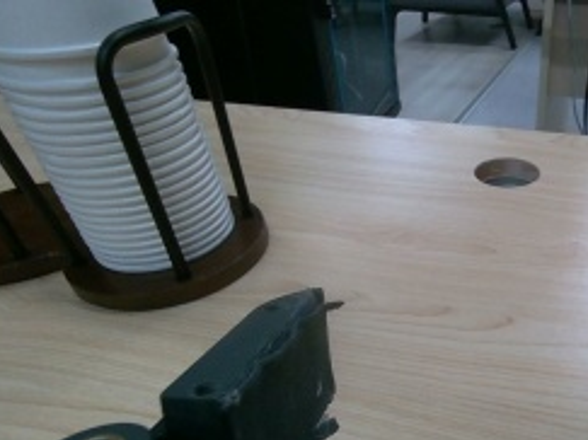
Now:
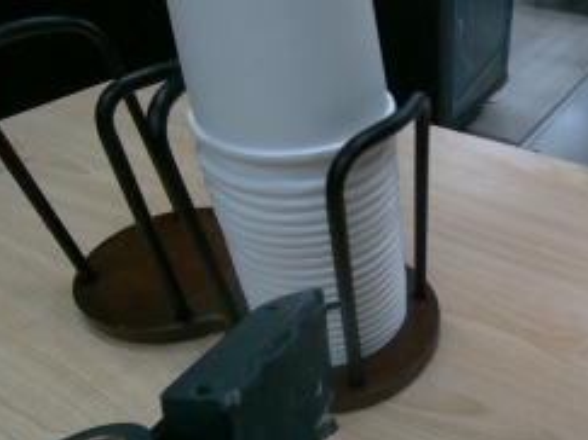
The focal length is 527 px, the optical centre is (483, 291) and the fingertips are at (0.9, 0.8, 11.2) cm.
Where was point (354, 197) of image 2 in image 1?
[133, 96]
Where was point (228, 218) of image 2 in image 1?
[23, 125]
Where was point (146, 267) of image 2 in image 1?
out of view
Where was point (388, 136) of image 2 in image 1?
[151, 34]
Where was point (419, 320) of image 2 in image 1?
[247, 233]
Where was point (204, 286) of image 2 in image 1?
[44, 234]
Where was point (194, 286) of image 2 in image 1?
[34, 235]
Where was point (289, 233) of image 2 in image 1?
[79, 130]
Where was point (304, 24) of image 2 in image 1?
out of view
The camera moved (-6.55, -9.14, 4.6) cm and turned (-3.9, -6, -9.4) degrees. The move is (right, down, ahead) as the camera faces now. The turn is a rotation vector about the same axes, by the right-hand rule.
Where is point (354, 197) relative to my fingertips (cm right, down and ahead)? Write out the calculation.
Same point in image 1: (133, 96)
Lens distortion: small
With the camera's turn undone = (133, 96) rotated by (3.9, 6, 9.4) degrees = (236, 18)
Disparity in y = 18 - 197 = -179 px
Pixels from centre = 18 - 291 = -273 px
Depth = (focal length * move down - pixels from centre * move ahead) / disparity = (527 * (-9.14) - (-273) * 4.6) / (-179) = (-4816.78 - (-1255.8)) / (-179) = -3560.98 / (-179) = 19.9 cm
Right of the camera = (x - centre x) * depth / focal length = (354 - 483) * 19.9 / 527 = -4.9 cm
Down from the camera = (y - centre y) * depth / focal length = (197 - 291) * 19.9 / 527 = -3.5 cm
From the fingertips = (right, down, depth) - fingertips = (-4.9, -3.5, 19.9) - (0.9, 0.8, 11.2) = (-5.8, -4.3, 8.7) cm
Between the fingers? no
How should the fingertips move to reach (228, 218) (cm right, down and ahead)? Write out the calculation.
Same point in image 1: (23, 125)
Lens distortion: small
With the camera's turn undone = (23, 125) rotated by (3.9, 6, 9.4) degrees = (135, 34)
Disparity in y = 34 - 218 = -184 px
Pixels from centre = 34 - 291 = -257 px
Depth = (focal length * move down - pixels from centre * move ahead) / disparity = (527 * (-9.14) - (-257) * 4.6) / (-184) = (-4816.78 - (-1182.2)) / (-184) = -3634.58 / (-184) = 19.8 cm
Right of the camera = (x - centre x) * depth / focal length = (228 - 483) * 19.8 / 527 = -9.6 cm
Down from the camera = (y - centre y) * depth / focal length = (218 - 291) * 19.8 / 527 = -2.7 cm
From the fingertips = (right, down, depth) - fingertips = (-9.6, -2.7, 19.8) - (0.9, 0.8, 11.2) = (-10.5, -3.5, 8.6) cm
Between the fingers? no
